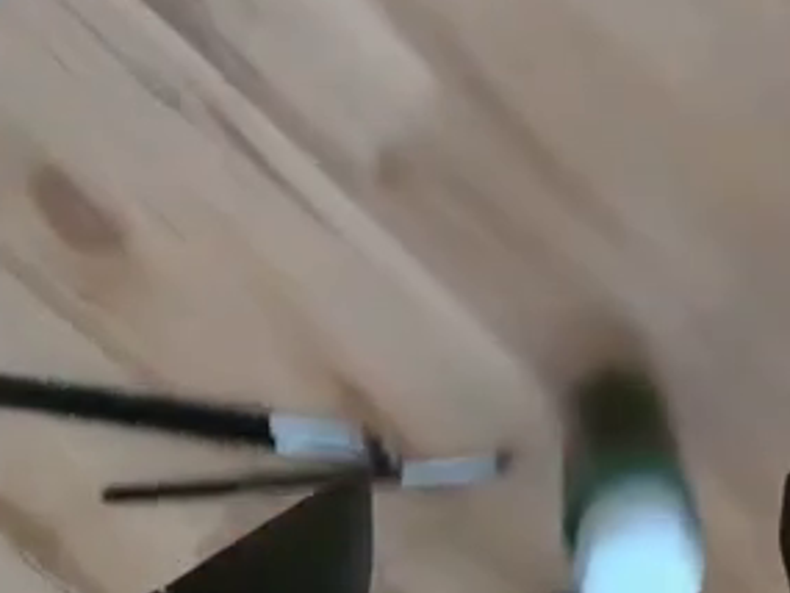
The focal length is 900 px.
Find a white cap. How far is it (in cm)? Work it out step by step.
Position in the image: (641, 561)
Edges: (575, 565), (702, 565)
Span in the image = 702 - 575 = 127 px
True span: about 2.8 cm
Distance from the camera = focal length * true span / span in the image = 900 * 2.8 / 127 = 19.8 cm
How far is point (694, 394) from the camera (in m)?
0.284
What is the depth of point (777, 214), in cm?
26.5
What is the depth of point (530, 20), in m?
0.253
